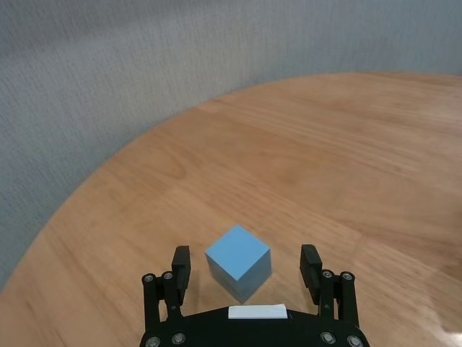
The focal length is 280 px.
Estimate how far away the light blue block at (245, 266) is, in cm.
18.8
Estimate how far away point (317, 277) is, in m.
0.145
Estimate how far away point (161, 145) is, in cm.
33.6
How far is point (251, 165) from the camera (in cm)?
28.7
